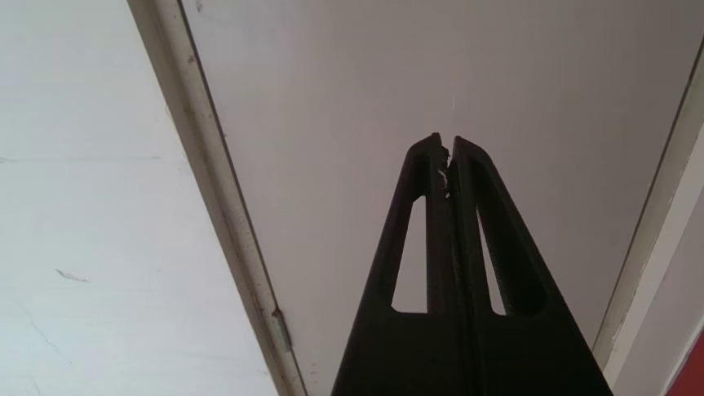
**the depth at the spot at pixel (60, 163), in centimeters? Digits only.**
61.7

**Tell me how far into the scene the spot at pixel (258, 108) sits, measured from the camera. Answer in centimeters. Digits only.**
57.8

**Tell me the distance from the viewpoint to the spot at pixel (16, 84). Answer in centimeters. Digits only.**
55.0

